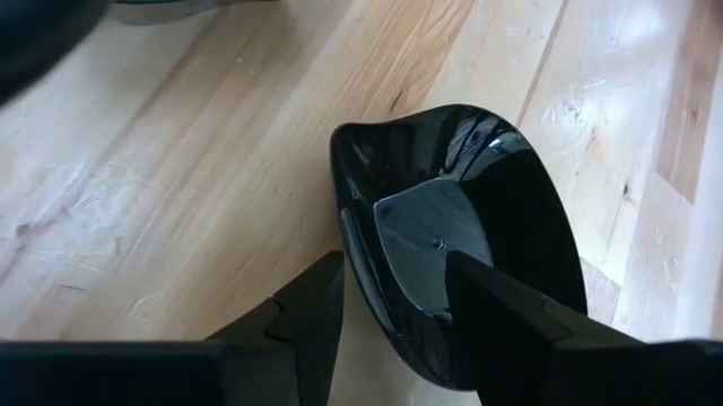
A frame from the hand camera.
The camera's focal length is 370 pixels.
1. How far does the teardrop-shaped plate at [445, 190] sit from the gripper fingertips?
Close to 3.7 cm.
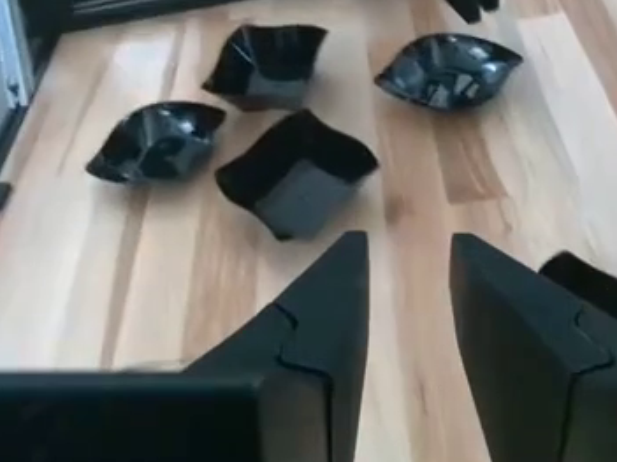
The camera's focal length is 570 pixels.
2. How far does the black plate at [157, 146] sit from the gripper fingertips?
Close to 36.6 cm.
